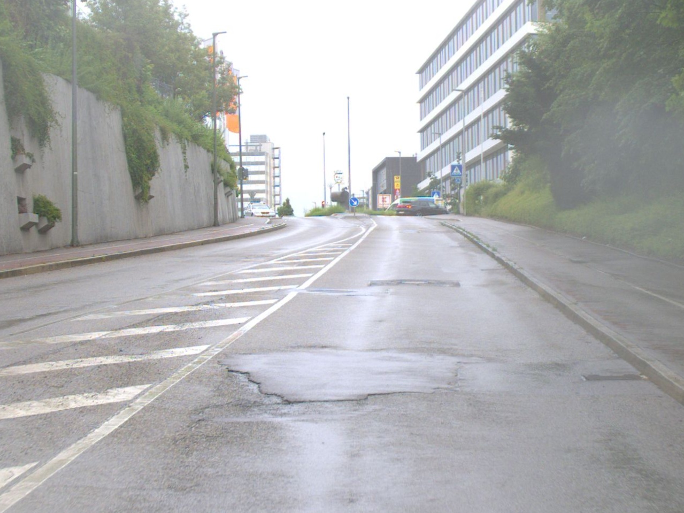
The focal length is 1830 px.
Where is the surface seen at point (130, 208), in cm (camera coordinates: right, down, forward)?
(-624, -141, 5408)

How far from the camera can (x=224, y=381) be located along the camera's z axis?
14633mm

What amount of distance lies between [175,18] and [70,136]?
999 inches

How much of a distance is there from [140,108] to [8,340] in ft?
129

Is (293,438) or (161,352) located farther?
(161,352)

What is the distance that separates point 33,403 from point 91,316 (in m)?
9.17

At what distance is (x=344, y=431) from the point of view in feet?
38.3

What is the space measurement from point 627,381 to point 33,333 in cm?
702

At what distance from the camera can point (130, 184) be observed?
179ft

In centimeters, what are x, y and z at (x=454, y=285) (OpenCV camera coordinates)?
(179, 46, 2911)

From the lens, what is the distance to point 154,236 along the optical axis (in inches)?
2003

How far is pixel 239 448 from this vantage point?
10957mm

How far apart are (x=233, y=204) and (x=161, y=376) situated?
6187 centimetres

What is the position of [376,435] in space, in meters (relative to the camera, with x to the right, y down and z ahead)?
(0.22, 1.13, 11.67)

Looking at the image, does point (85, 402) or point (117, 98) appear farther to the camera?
point (117, 98)

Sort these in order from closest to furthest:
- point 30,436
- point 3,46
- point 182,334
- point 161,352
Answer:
point 30,436 < point 161,352 < point 182,334 < point 3,46

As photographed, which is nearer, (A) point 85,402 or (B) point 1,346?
(A) point 85,402

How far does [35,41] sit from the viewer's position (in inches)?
1830

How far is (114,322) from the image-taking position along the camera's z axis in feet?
70.5

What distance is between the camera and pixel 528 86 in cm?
6603

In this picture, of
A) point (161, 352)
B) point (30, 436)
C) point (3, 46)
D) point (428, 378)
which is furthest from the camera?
point (3, 46)

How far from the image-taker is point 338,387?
14.5 m

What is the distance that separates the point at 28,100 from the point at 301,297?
1955 cm
